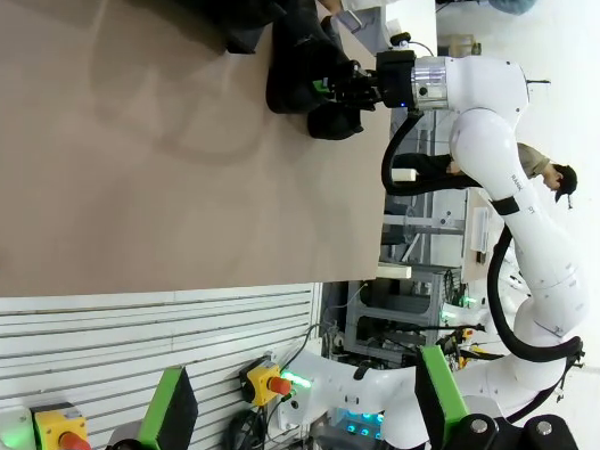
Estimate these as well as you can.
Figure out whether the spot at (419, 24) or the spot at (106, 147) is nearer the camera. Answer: the spot at (106, 147)
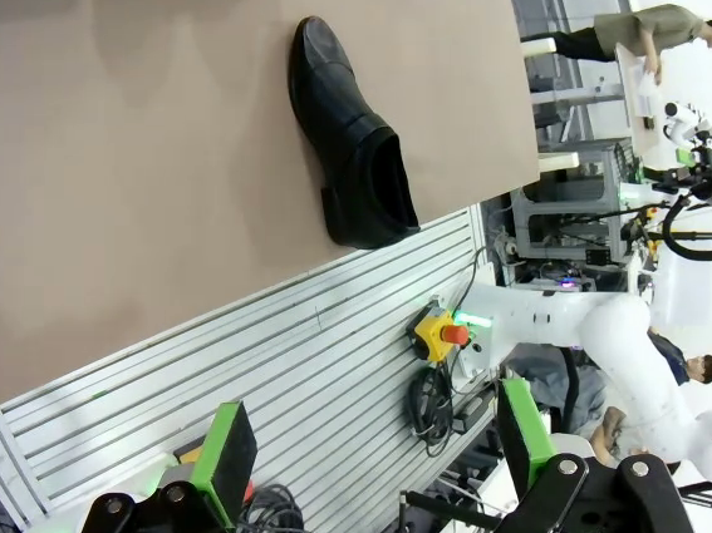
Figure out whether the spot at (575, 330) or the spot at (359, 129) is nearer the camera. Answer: the spot at (359, 129)
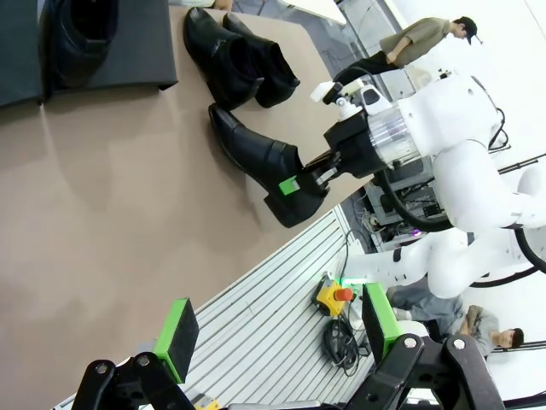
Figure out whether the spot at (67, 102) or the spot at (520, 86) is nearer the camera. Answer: the spot at (67, 102)
